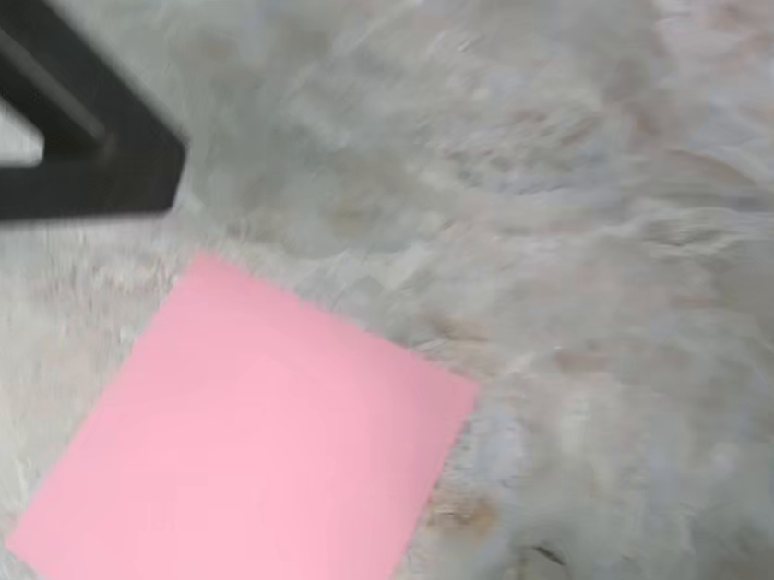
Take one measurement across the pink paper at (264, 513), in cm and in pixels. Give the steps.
True size ≈ 12.1 cm
Endpoints: (82, 426), (391, 575)
Size in the image = √((391 - 82)² + (575 - 426)²) = 343 px
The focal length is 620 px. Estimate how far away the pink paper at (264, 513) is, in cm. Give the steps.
Distance from the camera = focal length · true size / size in the image = 620 · 12.1 / 343 = 21.9 cm
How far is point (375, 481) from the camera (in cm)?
20.3
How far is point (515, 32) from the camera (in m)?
0.27
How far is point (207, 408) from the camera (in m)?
0.22
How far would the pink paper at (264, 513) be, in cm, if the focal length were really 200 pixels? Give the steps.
Distance from the camera = focal length · true size / size in the image = 200 · 12.1 / 343 = 7.1 cm
